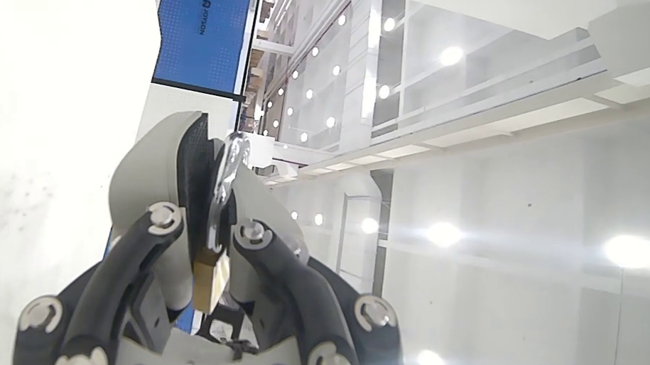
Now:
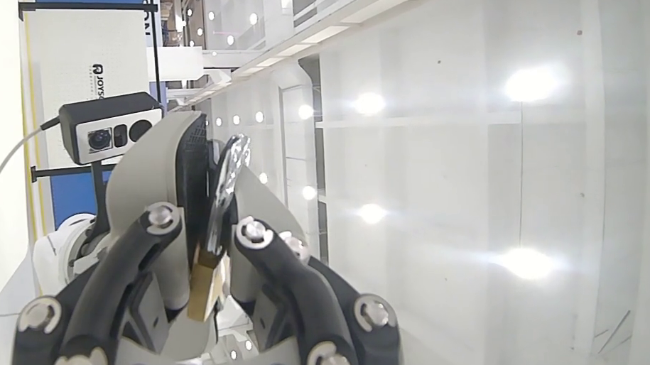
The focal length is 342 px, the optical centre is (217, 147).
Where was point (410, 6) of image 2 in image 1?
[501, 142]
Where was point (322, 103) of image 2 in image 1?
[390, 221]
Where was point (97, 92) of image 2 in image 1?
hidden
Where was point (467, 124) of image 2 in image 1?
[556, 282]
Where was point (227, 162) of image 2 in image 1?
moved
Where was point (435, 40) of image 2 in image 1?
[526, 182]
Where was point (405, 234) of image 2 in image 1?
out of view
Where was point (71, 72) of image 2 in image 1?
hidden
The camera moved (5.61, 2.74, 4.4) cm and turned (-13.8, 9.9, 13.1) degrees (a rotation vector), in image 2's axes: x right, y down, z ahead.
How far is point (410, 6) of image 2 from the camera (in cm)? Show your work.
Match in image 1: (501, 142)
Lens distortion: too large to triangulate
Depth by eye ~ 436.7 cm
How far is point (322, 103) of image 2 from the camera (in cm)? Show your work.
Match in image 1: (390, 221)
Lens distortion: small
With the camera's turn undone = (390, 221) rotated by (13.8, -9.9, -13.1) degrees = (322, 105)
Disparity in y = 105 - 103 = 2 px, too small to triangulate
Depth by eye ~ 571.8 cm
